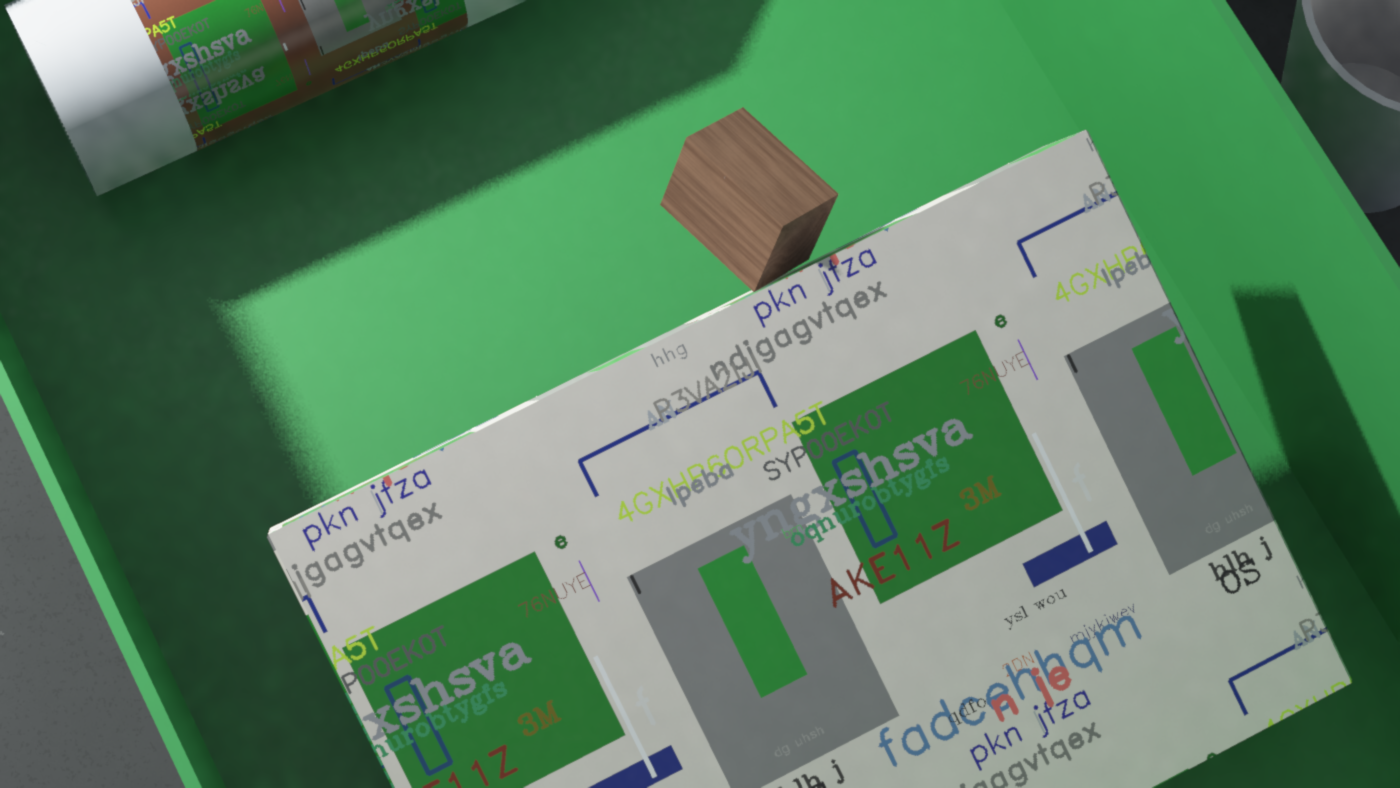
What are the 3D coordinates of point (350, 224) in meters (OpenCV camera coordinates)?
(-0.131, -0.063, 1.060)

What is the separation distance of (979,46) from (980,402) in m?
0.223

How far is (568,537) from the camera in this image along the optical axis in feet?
2.936

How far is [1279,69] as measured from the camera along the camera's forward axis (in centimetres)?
109.2

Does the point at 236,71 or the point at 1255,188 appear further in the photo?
the point at 236,71

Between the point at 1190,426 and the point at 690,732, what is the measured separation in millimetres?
191

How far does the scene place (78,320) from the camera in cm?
104.5

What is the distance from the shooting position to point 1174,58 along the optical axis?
3.151ft

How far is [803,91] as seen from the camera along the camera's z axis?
42.59 inches

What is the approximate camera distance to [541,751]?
893mm

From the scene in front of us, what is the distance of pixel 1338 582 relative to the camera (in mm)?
1020

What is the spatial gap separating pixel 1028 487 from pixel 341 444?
0.263 m

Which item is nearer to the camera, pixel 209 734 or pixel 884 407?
pixel 884 407

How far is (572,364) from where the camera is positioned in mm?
1043

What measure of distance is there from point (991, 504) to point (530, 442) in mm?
150

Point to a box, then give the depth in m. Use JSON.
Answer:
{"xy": [840, 537], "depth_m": 0.907}

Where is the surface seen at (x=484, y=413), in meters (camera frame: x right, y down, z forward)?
(-0.079, 0.007, 1.036)

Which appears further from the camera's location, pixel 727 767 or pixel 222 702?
pixel 222 702
